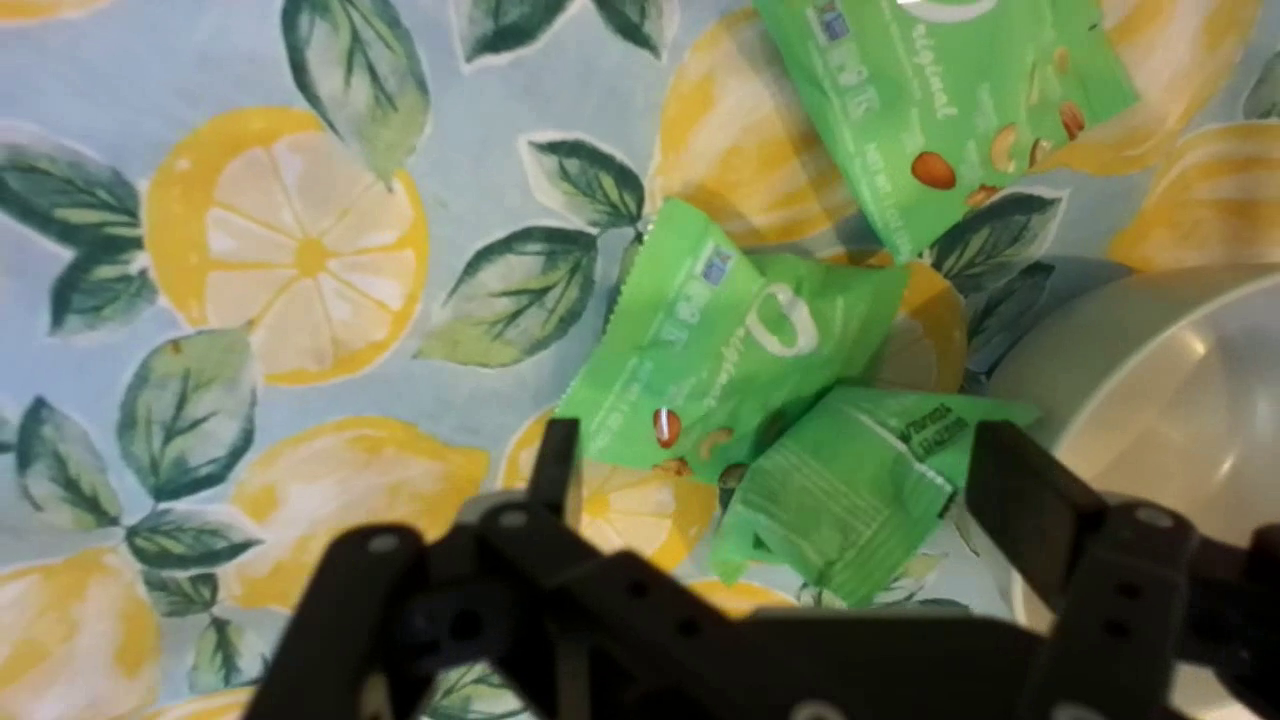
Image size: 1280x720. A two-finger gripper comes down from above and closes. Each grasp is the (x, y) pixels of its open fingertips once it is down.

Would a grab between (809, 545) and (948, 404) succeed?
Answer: No

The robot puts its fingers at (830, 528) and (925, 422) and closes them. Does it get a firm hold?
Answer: No

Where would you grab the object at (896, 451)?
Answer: [[780, 578], [980, 367]]

